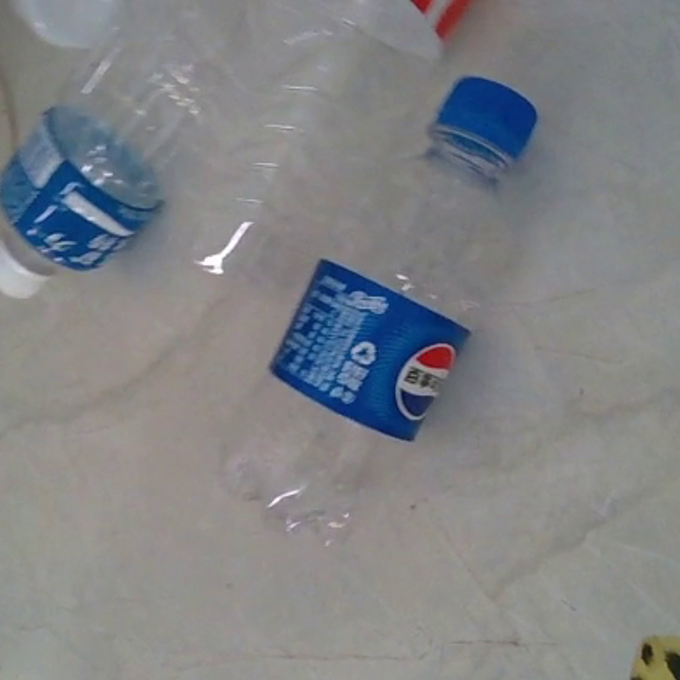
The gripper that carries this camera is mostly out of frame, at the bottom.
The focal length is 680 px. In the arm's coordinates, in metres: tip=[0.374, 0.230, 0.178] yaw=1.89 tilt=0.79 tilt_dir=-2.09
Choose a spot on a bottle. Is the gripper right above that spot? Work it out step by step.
Bottle: at (377, 333)
Spot straight below the gripper: (562, 560)
Error right in the picture ~ -0.038 m
Error up in the picture ~ 0.072 m
Picture right, in the arm's axes = (cos(yaw), sin(yaw)) = (cos(1.89), sin(1.89)) = (-0.314, 0.949)
Picture up, in the arm's axes = (-sin(yaw), cos(yaw)) = (-0.949, -0.314)
Move = error right * picture right + error up * picture up = -0.038 * (-0.314, 0.949) + 0.072 * (-0.949, -0.314) = (-0.056, -0.059) m
Goal = tip + move = (0.374, 0.230) + (-0.056, -0.059) = (0.318, 0.171) m
Distance to move = sqrt((-0.056)**2 + (-0.059)**2) = 0.081 m
Lined up (within 0.02 m)? 0.081 >= 0.02, so no
